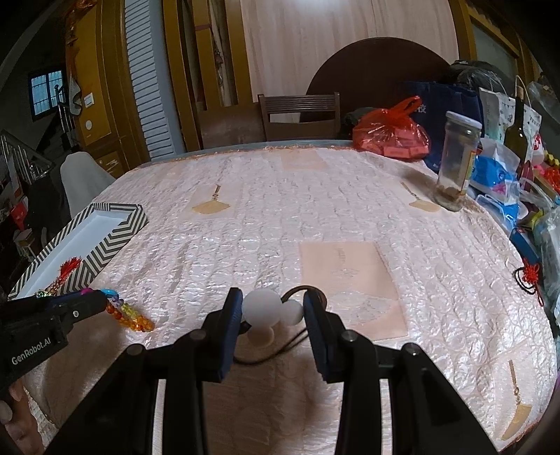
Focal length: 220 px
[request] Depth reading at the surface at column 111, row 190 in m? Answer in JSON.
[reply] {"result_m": 0.540}
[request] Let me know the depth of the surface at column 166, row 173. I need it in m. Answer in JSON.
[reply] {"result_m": 0.543}
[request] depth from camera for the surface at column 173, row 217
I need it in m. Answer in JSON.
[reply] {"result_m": 0.345}
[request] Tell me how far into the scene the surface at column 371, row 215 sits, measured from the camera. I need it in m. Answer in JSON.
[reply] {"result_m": 0.295}
